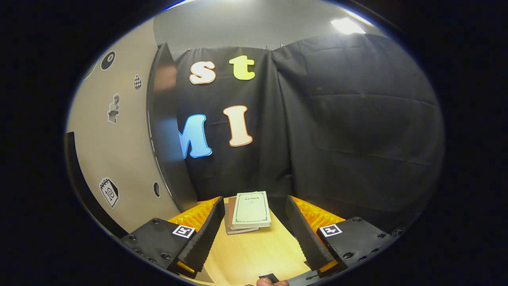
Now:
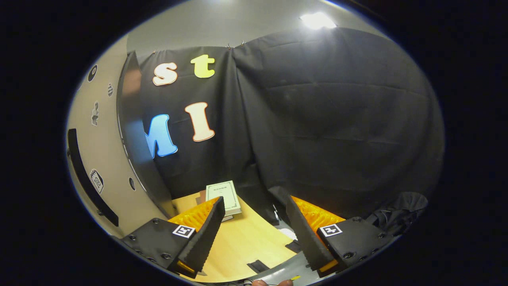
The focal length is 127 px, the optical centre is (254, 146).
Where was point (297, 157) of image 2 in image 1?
[336, 172]
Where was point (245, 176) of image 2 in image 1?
[278, 186]
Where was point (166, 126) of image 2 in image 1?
[201, 127]
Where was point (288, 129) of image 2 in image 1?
[330, 142]
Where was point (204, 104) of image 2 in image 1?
[244, 107]
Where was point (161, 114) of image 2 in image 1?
[198, 115]
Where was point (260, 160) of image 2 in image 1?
[297, 171]
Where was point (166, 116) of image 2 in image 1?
[202, 117]
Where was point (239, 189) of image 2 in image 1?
[270, 200]
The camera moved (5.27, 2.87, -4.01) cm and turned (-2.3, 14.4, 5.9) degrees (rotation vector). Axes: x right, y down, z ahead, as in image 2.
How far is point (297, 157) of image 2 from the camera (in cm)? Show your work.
In image 1: (336, 172)
Lens distortion: too large to triangulate
Depth by eye ~ 80.6 cm
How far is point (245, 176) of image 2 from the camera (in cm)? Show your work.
In image 1: (278, 186)
Lens distortion: too large to triangulate
Depth by eye ~ 105.0 cm
